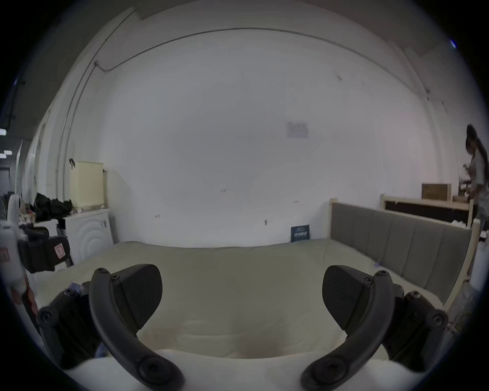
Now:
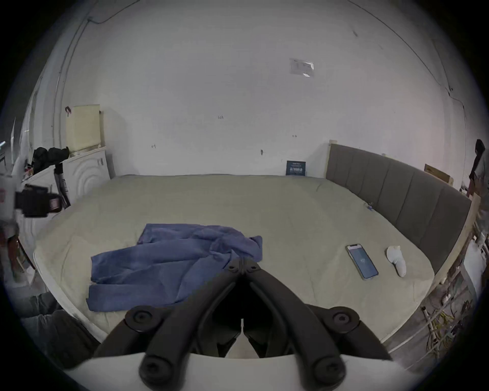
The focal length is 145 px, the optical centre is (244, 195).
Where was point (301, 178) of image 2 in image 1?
[307, 243]
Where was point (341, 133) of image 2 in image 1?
[339, 188]
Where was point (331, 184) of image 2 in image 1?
[338, 246]
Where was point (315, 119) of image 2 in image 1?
[314, 181]
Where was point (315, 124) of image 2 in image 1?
[314, 186]
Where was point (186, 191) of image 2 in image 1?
[194, 271]
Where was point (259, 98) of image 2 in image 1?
[258, 168]
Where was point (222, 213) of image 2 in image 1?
[236, 299]
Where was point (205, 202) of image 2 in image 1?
[216, 286]
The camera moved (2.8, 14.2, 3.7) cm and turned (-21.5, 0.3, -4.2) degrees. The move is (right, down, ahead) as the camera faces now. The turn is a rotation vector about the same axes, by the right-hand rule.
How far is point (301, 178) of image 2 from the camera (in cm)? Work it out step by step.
In image 1: (307, 243)
Lens distortion: too large to triangulate
Estimated depth ≈ 108.3 cm
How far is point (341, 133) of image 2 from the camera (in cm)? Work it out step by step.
In image 1: (339, 188)
Lens distortion: too large to triangulate
Estimated depth ≈ 107.4 cm
